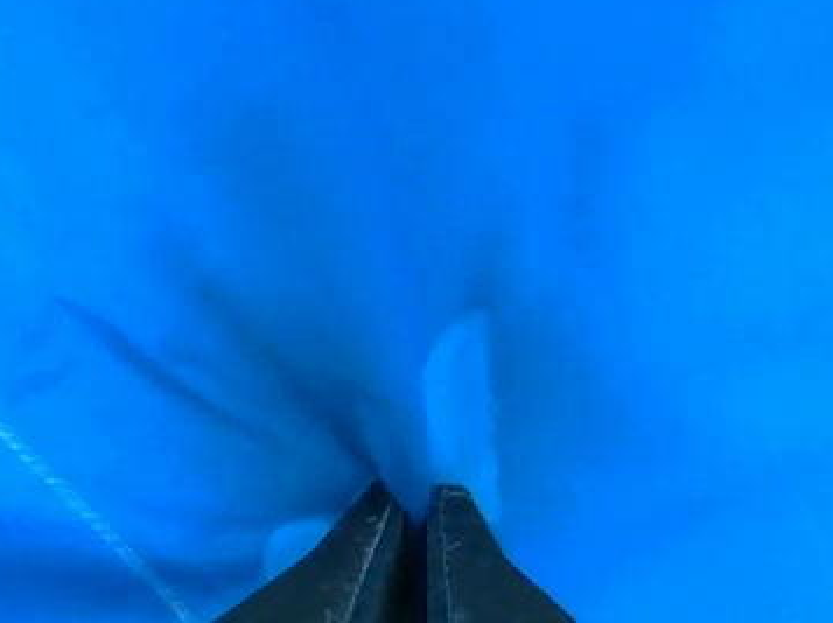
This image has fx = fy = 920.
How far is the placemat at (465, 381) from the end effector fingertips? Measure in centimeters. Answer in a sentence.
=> The straight-line distance between the gripper tips and the placemat at (465, 381) is 2.5 centimeters.
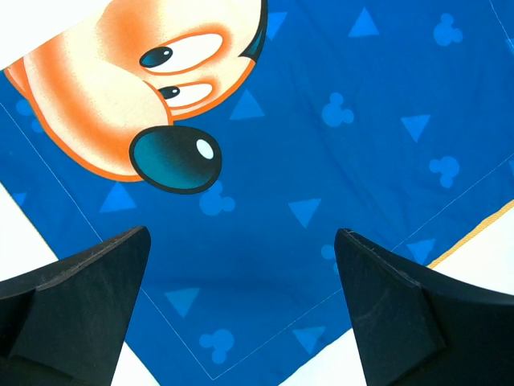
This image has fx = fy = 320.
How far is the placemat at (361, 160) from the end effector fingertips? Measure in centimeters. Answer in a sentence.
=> The straight-line distance between the gripper tips and the placemat at (361, 160) is 22.4 centimeters.
